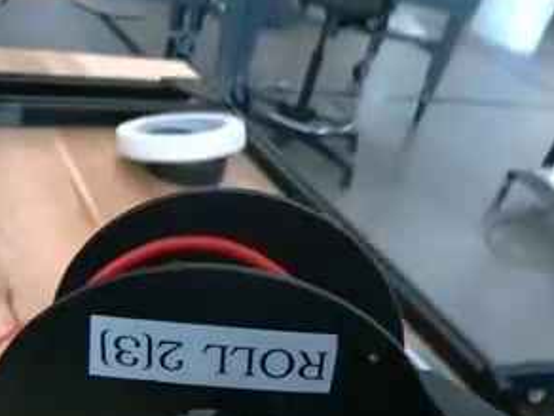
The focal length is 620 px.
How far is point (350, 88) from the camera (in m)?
3.614
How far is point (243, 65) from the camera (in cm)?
275.8
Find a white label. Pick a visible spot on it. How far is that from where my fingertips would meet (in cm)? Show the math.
Where the fingertips would meet: pixel (353, 400), depth ≈ 10.9 cm
White label: pixel (166, 352), depth ≈ 8.7 cm
Ahead = object depth - fingertip depth = 8.7 - 10.9 = -2.2 cm
Right of the fingertips ≈ -2.9 cm
Down from the fingertips ≈ -1.0 cm
Total distance = √(ahead² + right² + down²) = √((-2.2)² + (-2.9)² + (-1.0)²) = 3.8 cm
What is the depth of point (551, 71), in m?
5.275
